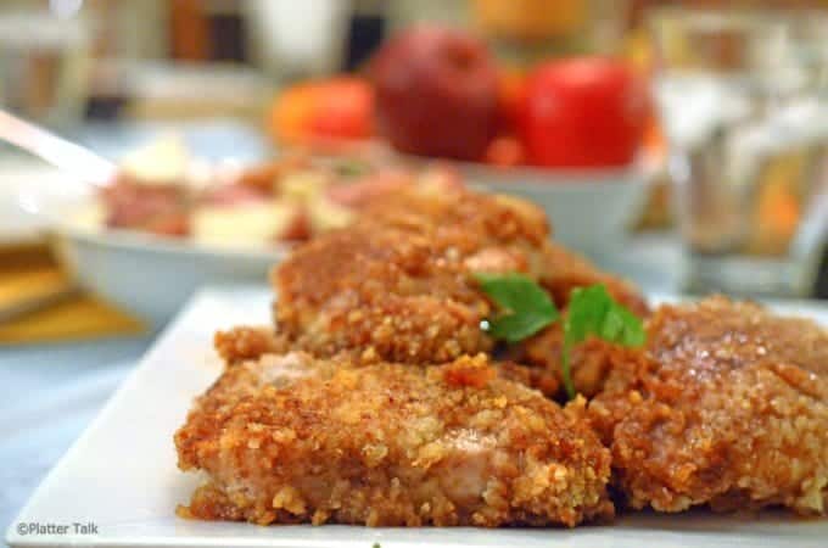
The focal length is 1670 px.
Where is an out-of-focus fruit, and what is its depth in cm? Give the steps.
Pixel: (436, 93)
Endpoints: (399, 34), (476, 158)
Size in pixels = √((476 − 399)² + (158 − 34)²) = 146 px
Physical size ≈ 7.5 cm
Depth = focal length × physical size / size in pixels = 1670 × 7.5 / 146 = 85.8 cm
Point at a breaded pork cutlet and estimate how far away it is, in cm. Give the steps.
Pixel: (387, 447)
Endpoints: (175, 436), (606, 462)
Size in pixels = √((606 − 175)² + (462 − 436)²) = 432 px
Physical size ≈ 11.2 cm
Depth = focal length × physical size / size in pixels = 1670 × 11.2 / 432 = 43.3 cm
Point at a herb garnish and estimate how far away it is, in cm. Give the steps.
Pixel: (544, 313)
Endpoints: (480, 286), (645, 335)
Size in pixels = √((645 − 480)² + (335 − 286)²) = 172 px
Physical size ≈ 5.0 cm
Depth = focal length × physical size / size in pixels = 1670 × 5.0 / 172 = 48.5 cm
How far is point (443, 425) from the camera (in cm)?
43.9
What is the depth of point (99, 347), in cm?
63.6
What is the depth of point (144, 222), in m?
0.662
